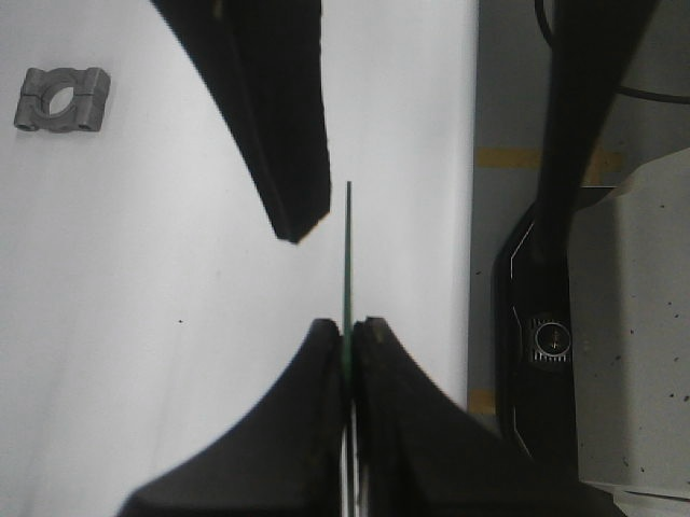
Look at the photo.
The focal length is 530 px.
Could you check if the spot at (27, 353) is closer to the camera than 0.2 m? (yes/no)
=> No
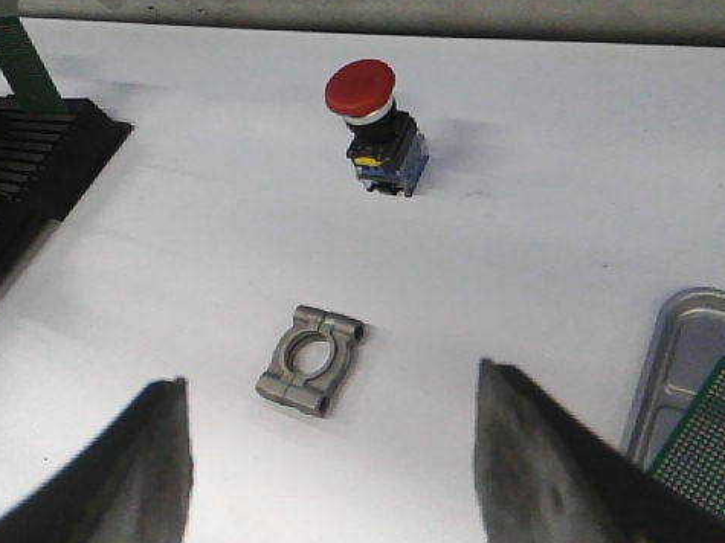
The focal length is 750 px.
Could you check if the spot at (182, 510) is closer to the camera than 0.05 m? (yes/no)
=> No
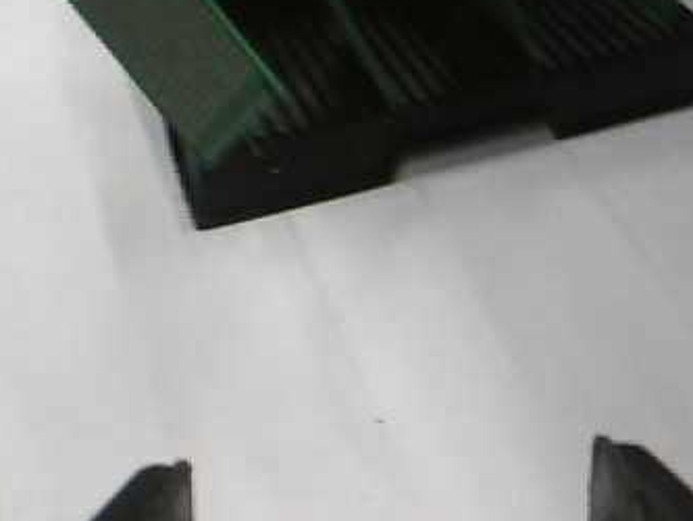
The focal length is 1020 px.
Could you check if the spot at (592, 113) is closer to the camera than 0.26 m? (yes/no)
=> No
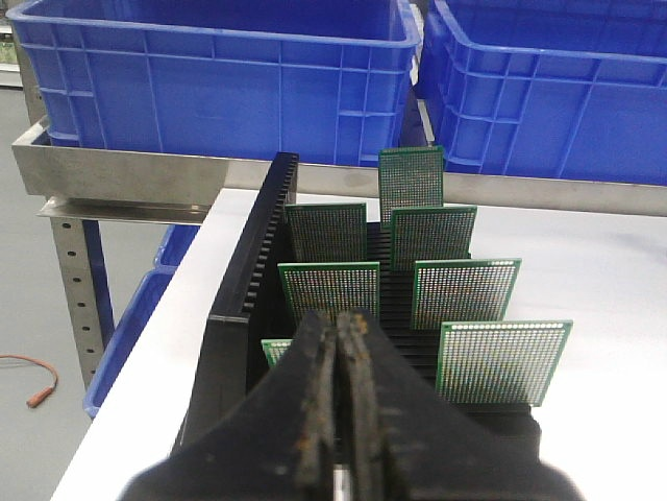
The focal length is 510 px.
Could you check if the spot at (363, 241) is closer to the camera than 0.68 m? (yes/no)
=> Yes
